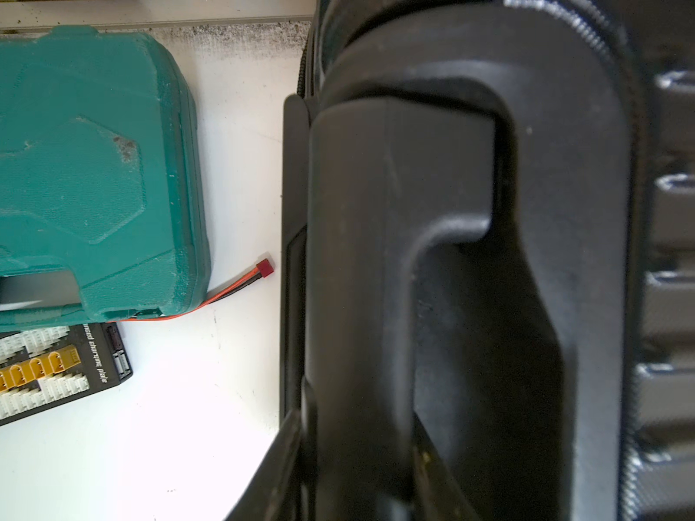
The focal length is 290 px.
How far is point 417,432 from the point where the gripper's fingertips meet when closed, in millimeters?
24

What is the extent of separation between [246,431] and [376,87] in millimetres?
293

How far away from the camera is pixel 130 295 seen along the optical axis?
0.676 ft

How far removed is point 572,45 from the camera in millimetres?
66

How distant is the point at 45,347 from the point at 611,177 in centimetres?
36.0

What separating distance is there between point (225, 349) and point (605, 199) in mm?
276

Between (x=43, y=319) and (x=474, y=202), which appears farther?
(x=43, y=319)

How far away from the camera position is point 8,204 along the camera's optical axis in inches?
7.66

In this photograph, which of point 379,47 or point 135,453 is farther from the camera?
point 135,453

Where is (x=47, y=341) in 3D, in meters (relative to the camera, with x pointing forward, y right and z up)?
(0.237, -0.238, -0.061)

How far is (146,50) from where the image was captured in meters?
0.202

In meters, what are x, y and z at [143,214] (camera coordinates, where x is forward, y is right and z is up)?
(0.204, -0.141, 0.030)

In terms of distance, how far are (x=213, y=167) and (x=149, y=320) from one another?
13.4 cm

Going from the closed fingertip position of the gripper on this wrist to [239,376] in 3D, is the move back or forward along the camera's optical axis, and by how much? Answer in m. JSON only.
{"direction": "forward", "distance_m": 0.173}

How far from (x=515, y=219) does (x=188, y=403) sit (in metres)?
0.297

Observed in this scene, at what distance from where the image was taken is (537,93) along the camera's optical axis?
6.6 cm

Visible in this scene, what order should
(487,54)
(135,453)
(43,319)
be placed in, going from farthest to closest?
(135,453), (43,319), (487,54)

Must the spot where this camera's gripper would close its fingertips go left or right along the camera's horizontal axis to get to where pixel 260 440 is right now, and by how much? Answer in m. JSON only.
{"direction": "left", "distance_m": 0.083}

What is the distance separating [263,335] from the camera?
0.882ft

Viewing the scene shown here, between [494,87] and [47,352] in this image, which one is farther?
[47,352]

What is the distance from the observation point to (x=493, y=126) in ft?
0.224

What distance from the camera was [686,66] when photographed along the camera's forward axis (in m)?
0.076

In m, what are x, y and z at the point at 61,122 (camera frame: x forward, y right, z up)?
(0.196, -0.189, 0.086)

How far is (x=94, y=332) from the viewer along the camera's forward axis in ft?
0.784

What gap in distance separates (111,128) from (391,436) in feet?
0.811

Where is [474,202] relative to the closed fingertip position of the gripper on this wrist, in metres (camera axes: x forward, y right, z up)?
(-0.028, 0.028, 0.063)

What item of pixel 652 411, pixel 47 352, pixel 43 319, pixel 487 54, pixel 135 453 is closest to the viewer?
pixel 487 54
